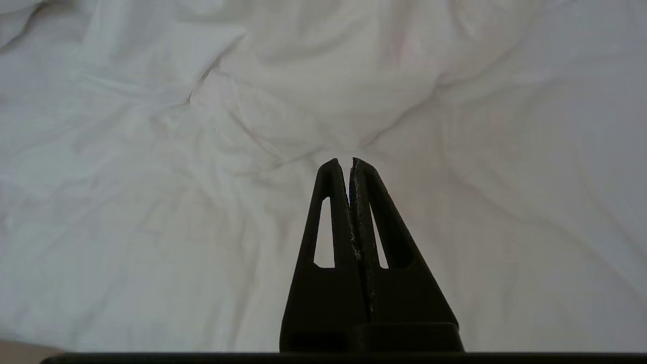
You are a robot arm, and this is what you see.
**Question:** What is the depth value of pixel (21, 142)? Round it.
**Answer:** 43cm

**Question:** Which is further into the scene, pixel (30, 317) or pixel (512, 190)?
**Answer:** pixel (30, 317)

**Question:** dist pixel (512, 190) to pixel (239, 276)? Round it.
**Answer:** 24cm

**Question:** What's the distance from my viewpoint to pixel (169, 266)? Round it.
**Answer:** 31cm

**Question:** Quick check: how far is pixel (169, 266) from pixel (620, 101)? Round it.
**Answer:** 41cm

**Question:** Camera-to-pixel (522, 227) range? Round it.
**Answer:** 24cm

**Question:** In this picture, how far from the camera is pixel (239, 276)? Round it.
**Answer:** 29cm

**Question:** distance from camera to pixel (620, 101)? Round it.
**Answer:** 26cm

